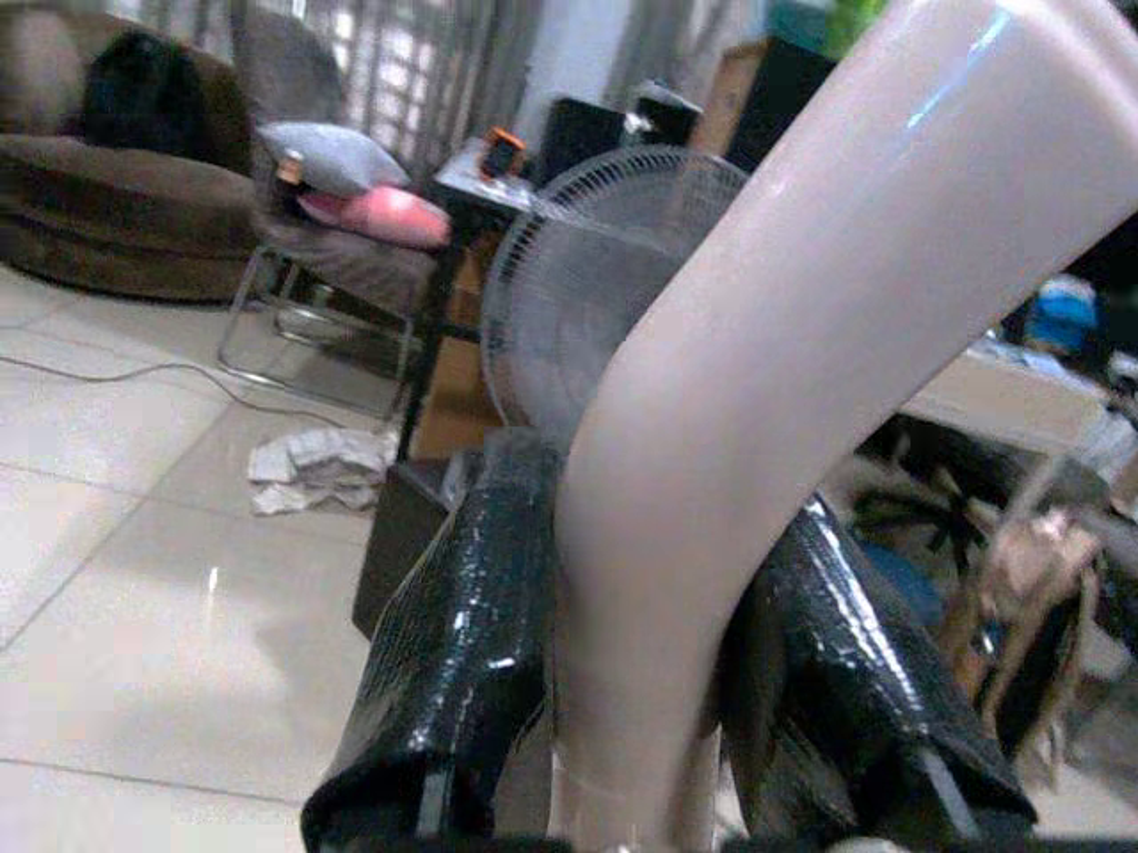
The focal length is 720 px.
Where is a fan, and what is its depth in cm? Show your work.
Location: (582, 265)
Edge pixels: (495, 404), (666, 146)
Apparent size = √((666 − 495)² + (404 − 146)²) = 310 px
True size ≈ 35.9 cm
Distance = focal length × true size / apparent size = 720 × 35.9 / 310 = 83.4 cm
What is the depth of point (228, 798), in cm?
80.7
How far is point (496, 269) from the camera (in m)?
0.818
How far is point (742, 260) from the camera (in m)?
0.062
